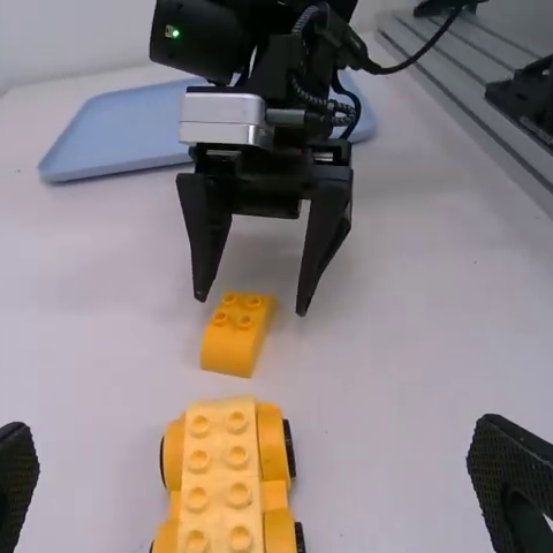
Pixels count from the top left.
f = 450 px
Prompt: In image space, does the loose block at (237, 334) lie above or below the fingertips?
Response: Above.

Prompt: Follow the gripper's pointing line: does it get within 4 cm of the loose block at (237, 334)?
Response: Nope.

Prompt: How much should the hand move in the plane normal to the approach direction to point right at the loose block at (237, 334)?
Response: Left 0.8 cm, down 7.1 cm.

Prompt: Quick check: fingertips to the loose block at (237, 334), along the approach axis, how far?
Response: ~15.2 cm.

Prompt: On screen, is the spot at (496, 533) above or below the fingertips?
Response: Below.

